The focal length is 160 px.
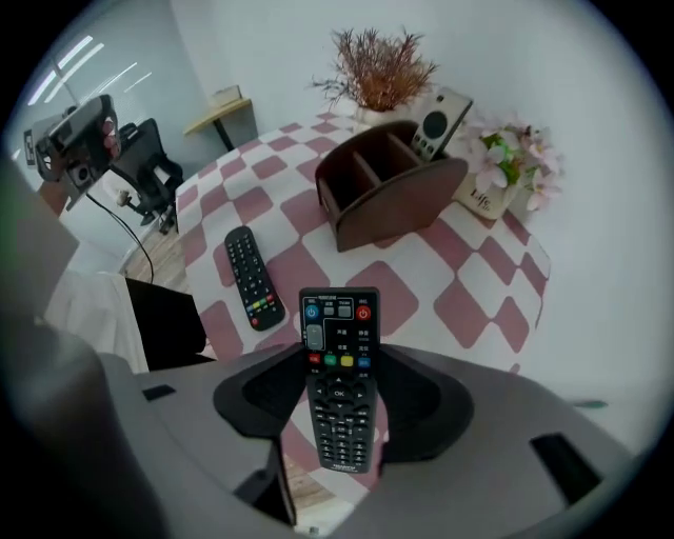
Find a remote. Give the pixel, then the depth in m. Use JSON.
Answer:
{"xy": [337, 317], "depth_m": 0.093}

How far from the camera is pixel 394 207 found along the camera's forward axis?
0.164 m

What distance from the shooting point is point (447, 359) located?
0.064 m

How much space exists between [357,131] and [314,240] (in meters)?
0.330

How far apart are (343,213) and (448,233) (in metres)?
0.191

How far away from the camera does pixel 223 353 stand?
16.8 centimetres

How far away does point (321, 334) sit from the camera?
0.309 feet

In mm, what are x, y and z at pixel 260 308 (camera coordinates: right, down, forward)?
(-96, 50, 177)

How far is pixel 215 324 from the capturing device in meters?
0.182

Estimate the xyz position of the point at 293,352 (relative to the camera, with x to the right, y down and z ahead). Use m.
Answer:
(-0.027, 0.049, 0.084)

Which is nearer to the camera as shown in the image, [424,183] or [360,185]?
[424,183]

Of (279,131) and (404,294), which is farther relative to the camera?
(279,131)

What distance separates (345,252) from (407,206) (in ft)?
0.324

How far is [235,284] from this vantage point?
8.04 inches

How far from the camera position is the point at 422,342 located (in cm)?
17.3

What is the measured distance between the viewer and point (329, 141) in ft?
1.124

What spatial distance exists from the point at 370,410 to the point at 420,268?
0.180 m

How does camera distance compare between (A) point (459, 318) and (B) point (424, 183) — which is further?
(A) point (459, 318)
